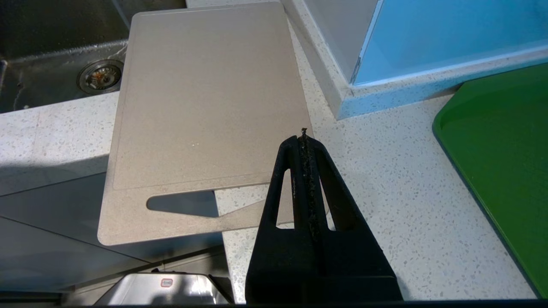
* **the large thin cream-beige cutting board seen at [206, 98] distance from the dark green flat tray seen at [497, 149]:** 14.5 in.
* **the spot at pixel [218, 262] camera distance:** 42.2 in.
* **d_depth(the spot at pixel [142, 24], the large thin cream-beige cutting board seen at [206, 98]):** 2.8 in.
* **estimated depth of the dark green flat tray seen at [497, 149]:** 12.8 in.
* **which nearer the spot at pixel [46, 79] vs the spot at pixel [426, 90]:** The spot at pixel [426, 90].
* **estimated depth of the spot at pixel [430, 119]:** 13.6 in.
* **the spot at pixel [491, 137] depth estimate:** 13.1 in.
